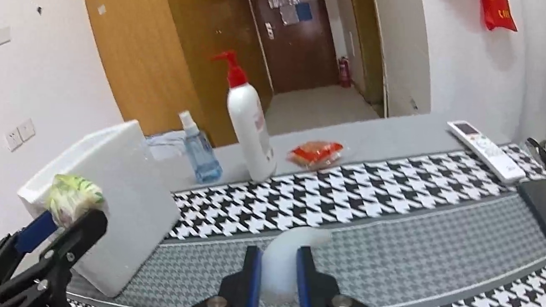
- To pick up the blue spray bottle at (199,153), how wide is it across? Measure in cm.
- 4 centimetres
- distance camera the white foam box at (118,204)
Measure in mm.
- 264 millimetres
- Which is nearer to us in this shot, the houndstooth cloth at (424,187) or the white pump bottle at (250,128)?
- the houndstooth cloth
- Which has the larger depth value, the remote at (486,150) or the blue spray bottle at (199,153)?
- the blue spray bottle
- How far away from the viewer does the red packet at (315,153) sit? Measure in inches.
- 15 inches
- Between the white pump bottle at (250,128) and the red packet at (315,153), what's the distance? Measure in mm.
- 107 millimetres
